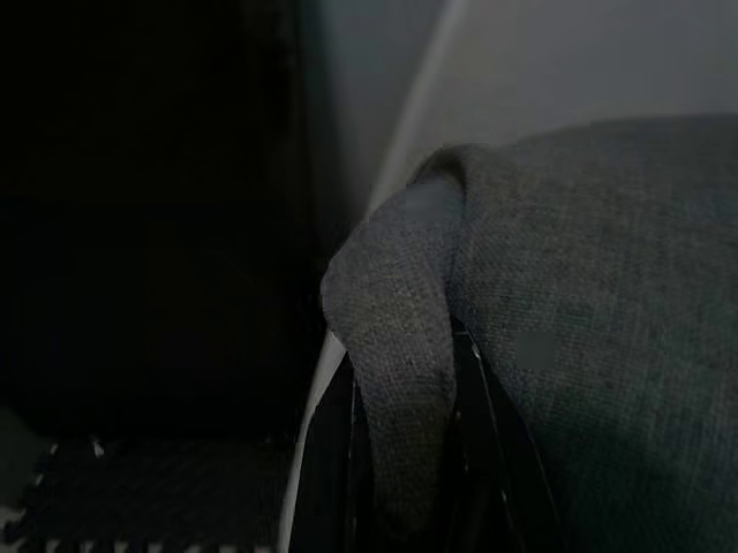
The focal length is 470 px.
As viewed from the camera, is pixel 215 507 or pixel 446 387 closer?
pixel 446 387

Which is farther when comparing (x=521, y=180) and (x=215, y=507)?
(x=215, y=507)

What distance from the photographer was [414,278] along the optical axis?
0.263ft

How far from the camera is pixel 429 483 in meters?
0.07

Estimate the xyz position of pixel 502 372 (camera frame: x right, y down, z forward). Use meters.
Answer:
(0.024, 0.019, 0.088)

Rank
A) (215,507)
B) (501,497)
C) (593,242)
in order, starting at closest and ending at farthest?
(501,497)
(593,242)
(215,507)

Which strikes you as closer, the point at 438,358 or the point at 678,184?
the point at 438,358

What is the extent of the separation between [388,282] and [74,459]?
2.973ft

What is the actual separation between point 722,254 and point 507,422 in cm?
6.8

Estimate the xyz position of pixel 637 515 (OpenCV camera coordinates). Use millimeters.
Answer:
(41, 38, 73)

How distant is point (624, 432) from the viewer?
0.08 m

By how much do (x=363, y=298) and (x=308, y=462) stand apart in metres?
0.03

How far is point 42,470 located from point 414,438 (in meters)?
0.93

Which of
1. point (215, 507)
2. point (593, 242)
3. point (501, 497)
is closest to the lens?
point (501, 497)

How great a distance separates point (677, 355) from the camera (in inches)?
3.26

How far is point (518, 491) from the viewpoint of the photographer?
0.06 metres

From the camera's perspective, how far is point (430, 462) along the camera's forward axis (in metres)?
0.07

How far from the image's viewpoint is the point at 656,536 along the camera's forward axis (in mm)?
74

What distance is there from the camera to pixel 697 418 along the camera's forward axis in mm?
76

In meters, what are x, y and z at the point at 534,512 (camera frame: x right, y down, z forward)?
(0.021, 0.031, 0.061)

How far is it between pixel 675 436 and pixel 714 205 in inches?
2.46

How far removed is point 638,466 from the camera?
7.5cm

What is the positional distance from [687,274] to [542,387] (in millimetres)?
41
